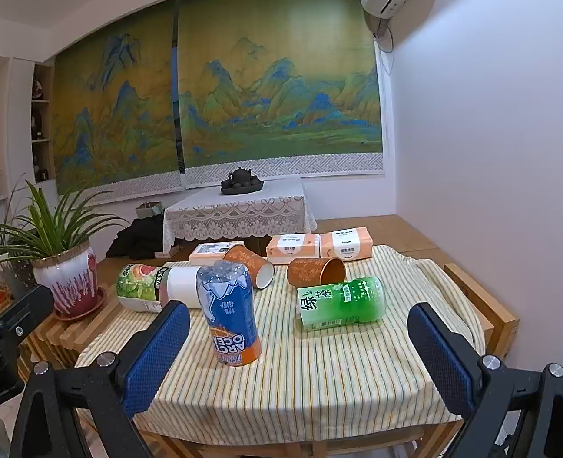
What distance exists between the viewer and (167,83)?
1660mm

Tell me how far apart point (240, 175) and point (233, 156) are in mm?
459

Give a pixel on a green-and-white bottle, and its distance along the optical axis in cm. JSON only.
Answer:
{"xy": [153, 286], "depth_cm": 38.4}

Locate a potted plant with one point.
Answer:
(66, 276)

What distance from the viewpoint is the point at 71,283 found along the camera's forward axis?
39.0 cm

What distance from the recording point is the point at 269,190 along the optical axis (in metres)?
1.456

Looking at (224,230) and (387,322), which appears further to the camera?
(224,230)

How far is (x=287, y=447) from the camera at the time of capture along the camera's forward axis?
11.19 inches

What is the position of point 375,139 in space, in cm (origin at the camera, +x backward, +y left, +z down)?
(-178.0, -67.5, -64.9)

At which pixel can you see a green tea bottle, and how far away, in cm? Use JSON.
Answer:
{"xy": [341, 302], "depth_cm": 33.9}

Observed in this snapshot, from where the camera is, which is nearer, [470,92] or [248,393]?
[248,393]

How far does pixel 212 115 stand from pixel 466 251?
179.4 centimetres

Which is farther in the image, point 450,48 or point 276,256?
point 450,48

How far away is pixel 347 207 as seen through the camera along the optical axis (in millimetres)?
1949

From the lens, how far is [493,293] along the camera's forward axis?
0.788m

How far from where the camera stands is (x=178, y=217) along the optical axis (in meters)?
1.258

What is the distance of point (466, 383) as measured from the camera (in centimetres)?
5.5

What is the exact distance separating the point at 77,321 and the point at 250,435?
1.402ft

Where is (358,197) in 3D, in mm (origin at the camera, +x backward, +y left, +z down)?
(-1923, -570, -236)

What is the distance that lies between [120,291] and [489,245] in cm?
118.1
